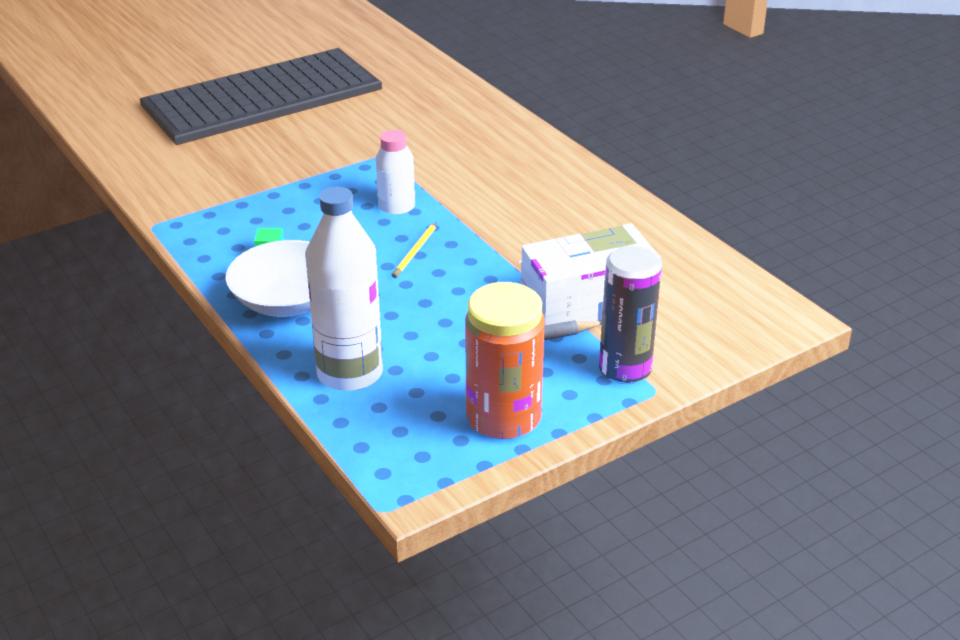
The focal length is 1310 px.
Query: the jar at <504, 360> vs the spot at <115, 30>, which is further away
Result: the spot at <115, 30>
Query: How far away does the bottle at <394, 173> sit from the point where this was shot?
Result: 5.0 feet
Query: In this picture, how far from the camera is the spot at <842, 55>?
Result: 11.1 feet
Query: what is distance of the can at <629, 314> to the camera
Result: 4.1 feet
Query: What depth would a depth sensor at the camera report for the keyboard at <258, 95>?
Result: 5.8 feet
Query: Quick one: the spot at <635, 216> or the spot at <89, 438>, which is farther out from the camera?
Result: the spot at <89, 438>
Query: The spot at <212, 83> — depth?
Result: 5.9 feet
